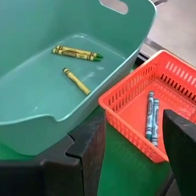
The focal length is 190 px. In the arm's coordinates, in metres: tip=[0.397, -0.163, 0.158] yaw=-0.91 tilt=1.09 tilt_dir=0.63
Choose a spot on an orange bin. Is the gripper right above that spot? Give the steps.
Orange bin: at (165, 103)
Going straight down, the gripper lands at: (119, 193)
Gap right in the image ≈ 0.073 m
Gap up in the image ≈ 0.132 m
Image right, in the arm's axes = (cos(yaw), sin(yaw)) = (cos(-0.91), sin(-0.91)) = (0.614, -0.790)
Image up, in the arm's axes = (-sin(yaw), cos(yaw)) = (0.790, 0.614)
Move = gap right × image right + gap up × image up = 0.073 × (0.614, -0.790) + 0.132 × (0.790, 0.614) = (0.149, 0.023) m
New position = tip + move = (0.397, -0.163) + (0.149, 0.023) = (0.546, -0.140) m
Distance to move = √(0.149² + 0.023²) = 0.151 m
Lined up (within 0.02 m)? 0.151 ≥ 0.02, so no
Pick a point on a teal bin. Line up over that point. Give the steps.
Teal bin: at (37, 71)
Going straight down, the gripper lands at: (119, 193)
Gap right in the image ≈ -0.143 m
Gap up in the image ≈ 0.182 m
Image right, in the arm's axes = (cos(yaw), sin(yaw)) = (cos(-0.91), sin(-0.91)) = (0.614, -0.790)
Image up, in the arm's axes = (-sin(yaw), cos(yaw)) = (0.790, 0.614)
Move = gap right × image right + gap up × image up = -0.143 × (0.614, -0.790) + 0.182 × (0.790, 0.614) = (0.056, 0.225) m
New position = tip + move = (0.397, -0.163) + (0.056, 0.225) = (0.453, 0.062) m
Distance to move = √(0.056² + 0.225²) = 0.232 m
Already lined up (within 0.02 m)? 0.232 ≥ 0.02, so no
